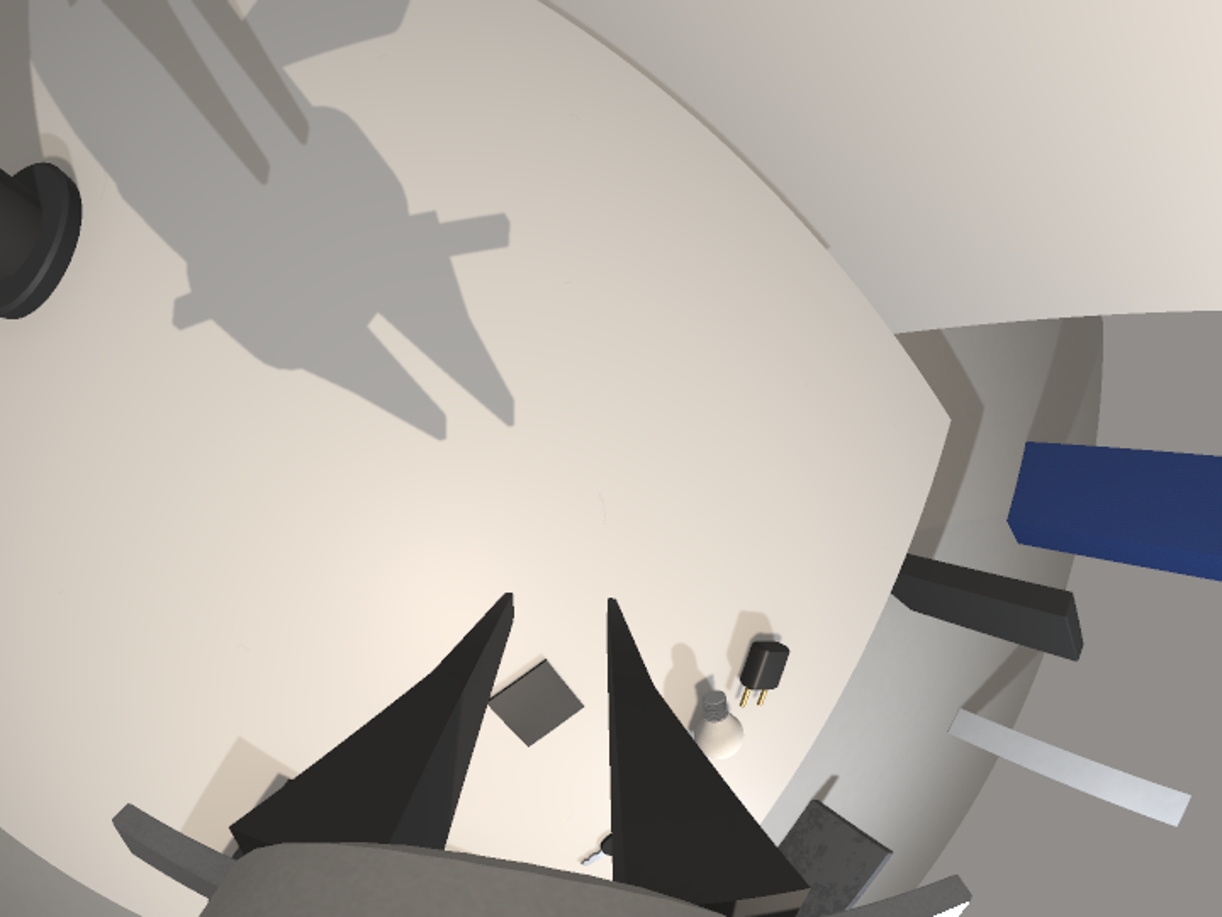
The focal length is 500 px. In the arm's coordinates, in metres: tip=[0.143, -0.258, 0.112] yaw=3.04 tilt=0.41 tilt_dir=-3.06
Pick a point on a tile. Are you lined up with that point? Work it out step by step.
Tile: at (535, 703)
Spot straight below the gripper: (490, 534)
Error right in the picture ≈ 0.025 m
Error up in the picture ≈ -0.106 m
Picture right, in the arm's axes = (cos(yaw), sin(yaw)) = (cos(3.04), sin(3.04)) = (-0.995, 0.101)
Picture up, in the arm's axes = (-sin(yaw), cos(yaw)) = (-0.101, -0.995)
Move = error right * picture right + error up * picture up = 0.025 * (-0.995, 0.101) + (-0.106) * (-0.101, -0.995) = (-0.014, 0.108) m
Target = tip + move = (0.143, -0.258) + (-0.014, 0.108) = (0.129, -0.150) m
Distance to move = sqrt((-0.014)^2 + 0.108^2) = 0.109 m
Lined up (within 0.02 m)? 0.109 >= 0.02, so no
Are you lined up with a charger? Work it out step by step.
Charger: at (762, 668)
Spot straight below the gripper: (490, 534)
Error right in the picture ≈ 0.188 m
Error up in the picture ≈ -0.107 m
Picture right, in the arm's axes = (cos(yaw), sin(yaw)) = (cos(3.04), sin(3.04)) = (-0.995, 0.101)
Picture up, in the arm's axes = (-sin(yaw), cos(yaw)) = (-0.101, -0.995)
Move = error right * picture right + error up * picture up = 0.188 * (-0.995, 0.101) + (-0.107) * (-0.101, -0.995) = (-0.176, 0.125) m
Target = tip + move = (0.143, -0.258) + (-0.176, 0.125) = (-0.033, -0.133) m
Distance to move = sqrt((-0.176)^2 + 0.125^2) = 0.216 m
Lined up (within 0.02 m)? 0.216 >= 0.02, so no
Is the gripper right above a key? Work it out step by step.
Key: at (601, 851)
Spot straight below the gripper: (490, 534)
Error right in the picture ≈ 0.074 m
Error up in the picture ≈ -0.262 m
Picture right, in the arm's axes = (cos(yaw), sin(yaw)) = (cos(3.04), sin(3.04)) = (-0.995, 0.101)
Picture up, in the arm's axes = (-sin(yaw), cos(yaw)) = (-0.101, -0.995)
Move = error right * picture right + error up * picture up = 0.074 * (-0.995, 0.101) + (-0.262) * (-0.101, -0.995) = (-0.047, 0.268) m
Target = tip + move = (0.143, -0.258) + (-0.047, 0.268) = (0.096, 0.010) m
Distance to move = sqrt((-0.047)^2 + 0.268^2) = 0.272 m
Lined up (within 0.02 m)? 0.272 >= 0.02, so no
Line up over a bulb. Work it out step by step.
Bulb: at (718, 727)
Spot straight below the gripper: (490, 534)
Error right in the picture ≈ 0.147 m
Error up in the picture ≈ -0.141 m
Picture right, in the arm's axes = (cos(yaw), sin(yaw)) = (cos(3.04), sin(3.04)) = (-0.995, 0.101)
Picture up, in the arm's axes = (-sin(yaw), cos(yaw)) = (-0.101, -0.995)
Move = error right * picture right + error up * picture up = 0.147 * (-0.995, 0.101) + (-0.141) * (-0.101, -0.995) = (-0.132, 0.155) m
Target = tip + move = (0.143, -0.258) + (-0.132, 0.155) = (0.011, -0.103) m
Distance to move = sqrt((-0.132)^2 + 0.155^2) = 0.204 m
Lined up to begin with (within 0.02 m)? 0.204 >= 0.02, so no
